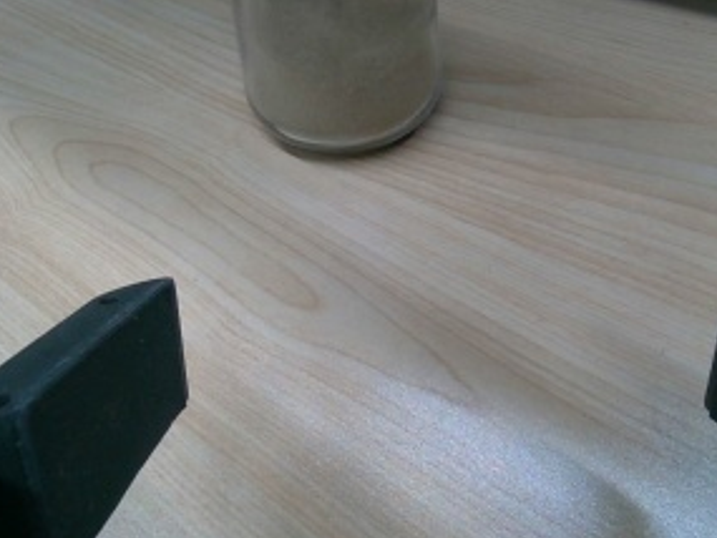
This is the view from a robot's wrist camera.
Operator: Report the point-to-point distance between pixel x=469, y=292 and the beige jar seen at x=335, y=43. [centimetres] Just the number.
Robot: 6.8
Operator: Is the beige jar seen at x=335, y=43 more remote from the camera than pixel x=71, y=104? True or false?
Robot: False.
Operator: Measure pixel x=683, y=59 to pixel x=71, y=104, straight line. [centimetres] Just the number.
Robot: 19.7
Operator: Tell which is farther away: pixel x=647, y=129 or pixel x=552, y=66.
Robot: pixel x=552, y=66
